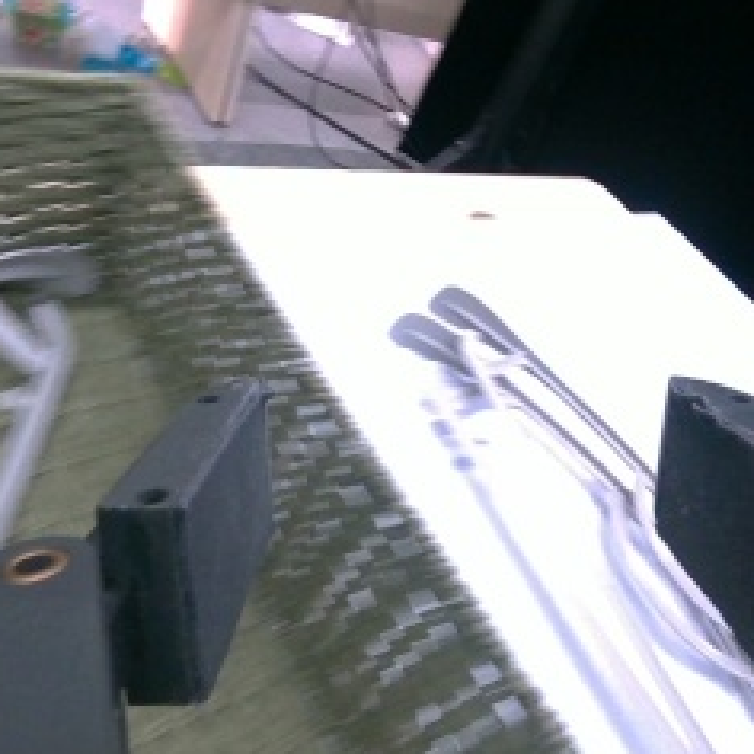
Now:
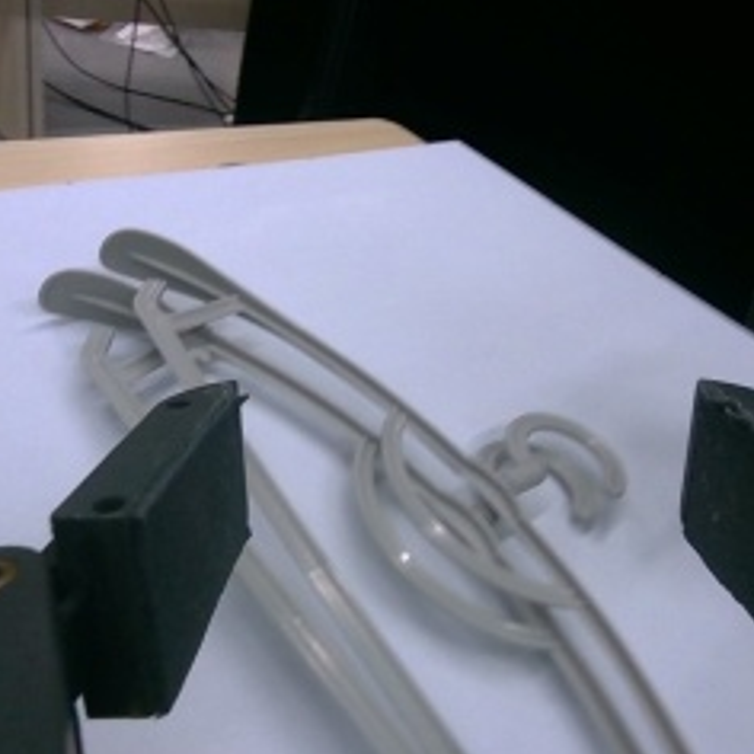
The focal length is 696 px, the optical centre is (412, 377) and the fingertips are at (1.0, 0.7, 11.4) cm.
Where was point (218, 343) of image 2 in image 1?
[514, 391]
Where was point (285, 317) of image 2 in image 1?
[557, 377]
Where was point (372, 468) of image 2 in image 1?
[625, 515]
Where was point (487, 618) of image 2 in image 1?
[699, 644]
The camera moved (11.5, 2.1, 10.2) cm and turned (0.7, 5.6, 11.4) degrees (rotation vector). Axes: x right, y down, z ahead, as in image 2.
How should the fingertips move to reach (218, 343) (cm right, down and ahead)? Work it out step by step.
In image 1: (514, 391)
Lens distortion: small
Corrected for the turn = (514, 391) rotated by (-0.7, -5.6, -11.4) degrees = (447, 386)
Parallax in x = 447 - 218 = 229 px
Pixels from centre = 447 - 412 = 35 px
Depth = (focal length × move right - pixels from centre × move ahead) / parallax = (696 × 11.5 - 35 × 10.2) / 229 = (8004 - 357) / 229 = 7647 / 229 = 33.4 cm
Right of the camera = (x - centre x) × depth / focal length = (218 - 412) × 33.4 / 696 = -9.3 cm
Down from the camera = (y - centre y) × depth / focal length = (343 - 377) × 33.4 / 696 = -1.6 cm
Offset = (right, down, depth) - fingertips = (-9.3, -1.6, 33.4) - (1.0, 0.7, 11.4) = (-10.3, -2.3, 22.0) cm
Between the fingers? no
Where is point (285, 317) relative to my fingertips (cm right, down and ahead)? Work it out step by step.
In image 1: (557, 377)
Lens distortion: small
Corrected for the turn = (557, 377) rotated by (-0.7, -5.6, -11.4) degrees = (486, 364)
Parallax in x = 486 - 285 = 201 px
Pixels from centre = 486 - 412 = 74 px
Depth = (focal length × move right - pixels from centre × move ahead) / parallax = (696 × 11.5 - 74 × 10.2) / 201 = (8004 - 754.8) / 201 = 7249.2 / 201 = 36.1 cm
Right of the camera = (x - centre x) × depth / focal length = (285 - 412) × 36.1 / 696 = -6.6 cm
Down from the camera = (y - centre y) × depth / focal length = (317 - 377) × 36.1 / 696 = -3.1 cm
Offset = (right, down, depth) - fingertips = (-6.6, -3.1, 36.1) - (1.0, 0.7, 11.4) = (-7.6, -3.8, 24.7) cm
Between the fingers? no
